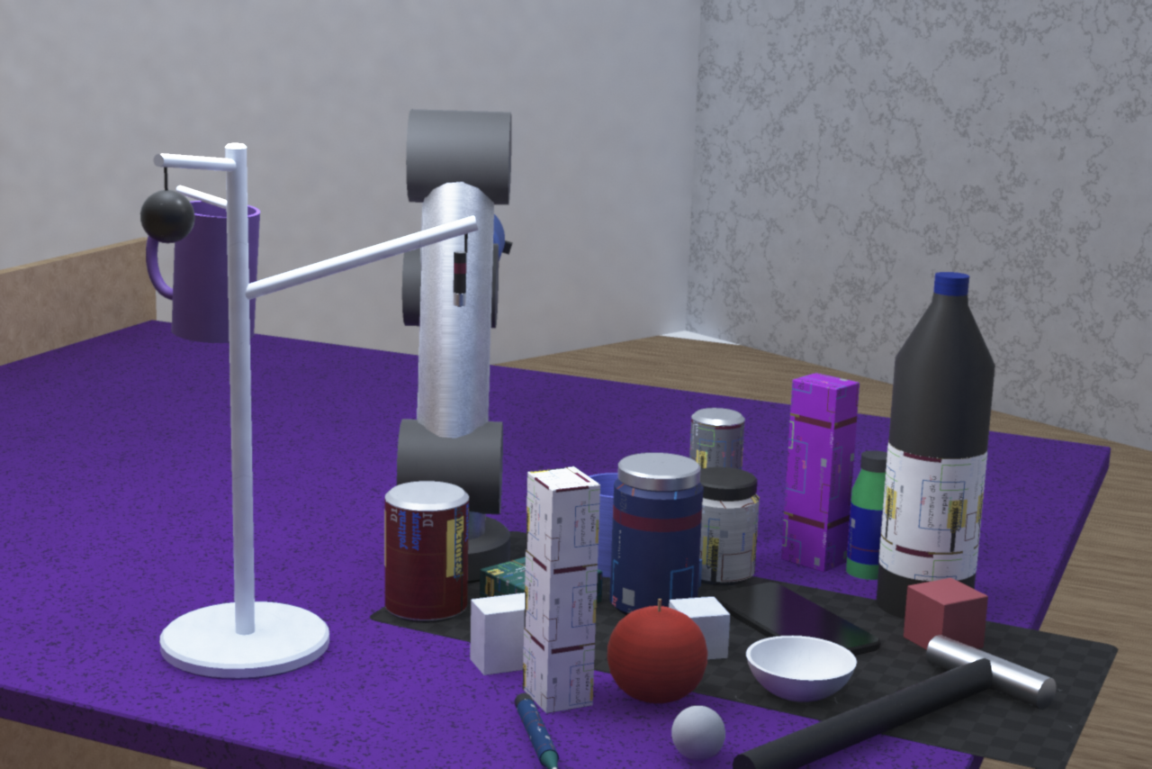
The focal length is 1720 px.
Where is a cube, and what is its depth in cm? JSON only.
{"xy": [945, 613], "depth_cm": 146.8}
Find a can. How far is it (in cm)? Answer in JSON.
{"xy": [426, 551], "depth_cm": 149.7}
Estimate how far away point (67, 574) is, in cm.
160.5
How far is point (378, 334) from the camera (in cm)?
549.2
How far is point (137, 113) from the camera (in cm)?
478.0
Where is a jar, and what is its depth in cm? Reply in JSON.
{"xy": [655, 530], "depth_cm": 151.2}
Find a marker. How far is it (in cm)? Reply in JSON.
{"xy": [536, 731], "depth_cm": 128.6}
